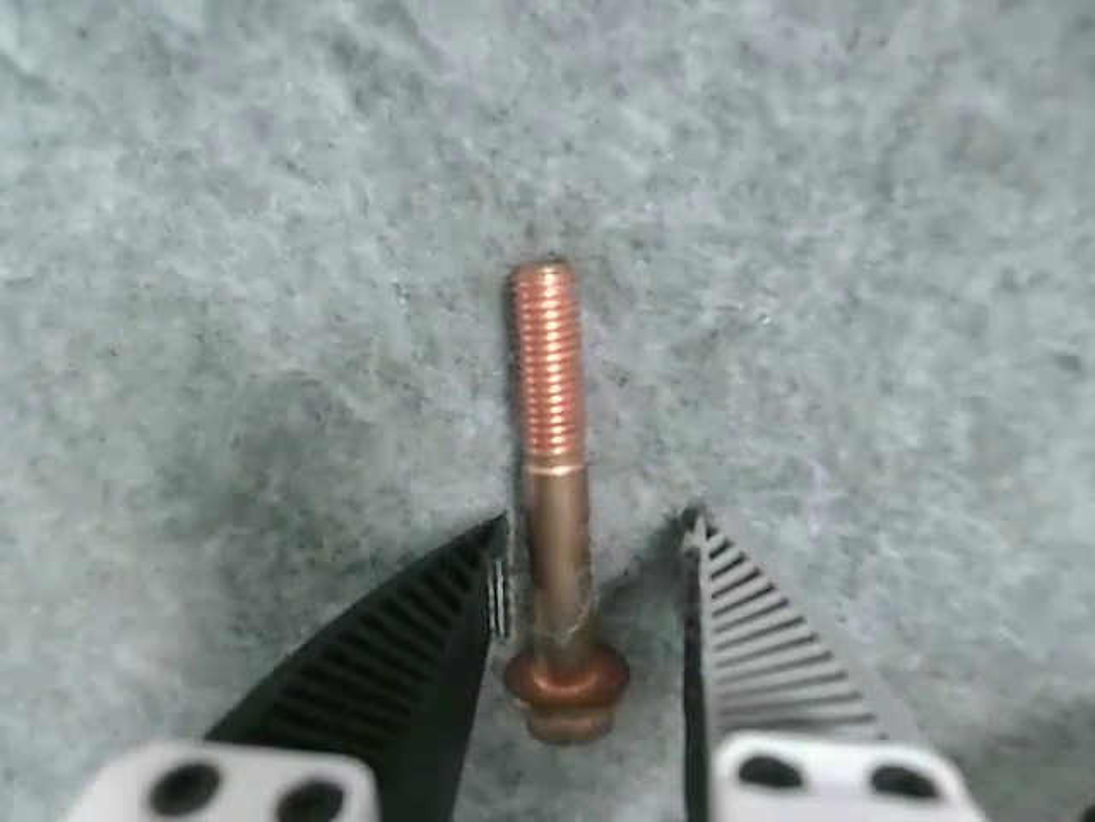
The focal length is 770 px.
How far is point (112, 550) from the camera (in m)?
0.137
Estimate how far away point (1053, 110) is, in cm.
9.2
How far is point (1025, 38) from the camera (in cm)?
9.0
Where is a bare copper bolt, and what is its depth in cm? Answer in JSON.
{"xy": [568, 680], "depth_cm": 12.0}
